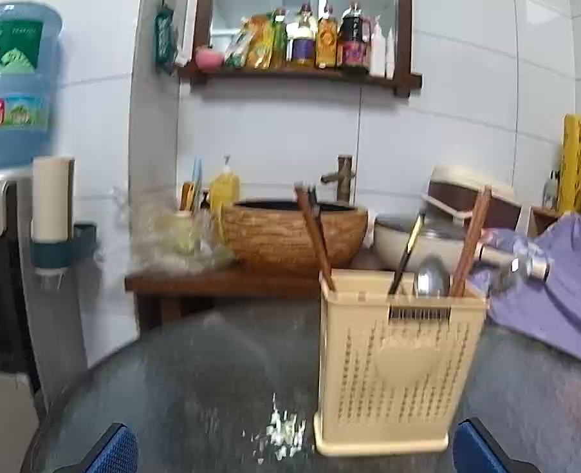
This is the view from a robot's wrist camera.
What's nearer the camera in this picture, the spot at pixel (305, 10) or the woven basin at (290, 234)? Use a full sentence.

Checking the spot at pixel (305, 10) against the woven basin at (290, 234), the one with less depth is the woven basin at (290, 234).

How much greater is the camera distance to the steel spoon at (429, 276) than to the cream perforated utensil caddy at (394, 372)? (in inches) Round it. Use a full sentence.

Compared with the cream perforated utensil caddy at (394, 372), the steel spoon at (429, 276) is farther from the lens by 2 inches.

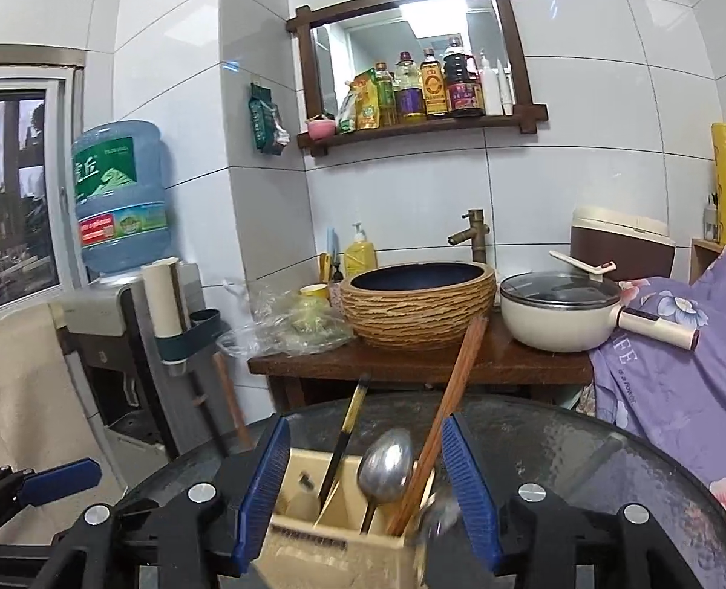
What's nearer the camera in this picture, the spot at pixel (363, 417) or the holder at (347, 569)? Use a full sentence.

Checking the spot at pixel (363, 417) against the holder at (347, 569), the one with less depth is the holder at (347, 569).

